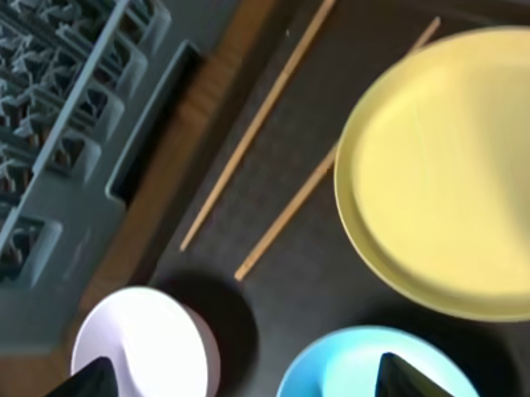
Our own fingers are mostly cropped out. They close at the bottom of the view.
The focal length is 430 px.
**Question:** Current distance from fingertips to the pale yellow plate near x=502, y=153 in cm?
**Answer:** 26.5 cm

